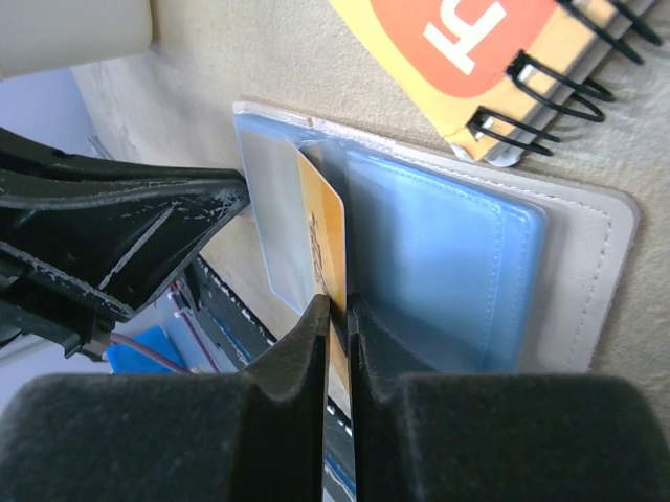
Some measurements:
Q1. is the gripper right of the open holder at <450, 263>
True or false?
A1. false

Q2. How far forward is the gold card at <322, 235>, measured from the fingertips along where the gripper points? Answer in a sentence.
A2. The forward offset of the gold card at <322, 235> from the gripper's fingertips along the approach axis is 10 millimeters.

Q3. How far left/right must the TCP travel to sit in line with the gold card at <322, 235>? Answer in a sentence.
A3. Laterally, the gold card at <322, 235> lies away from the gripper tips by 5 millimeters to the left.

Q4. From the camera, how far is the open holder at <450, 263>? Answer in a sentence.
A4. The distance between the lens and the open holder at <450, 263> is 108 millimeters.

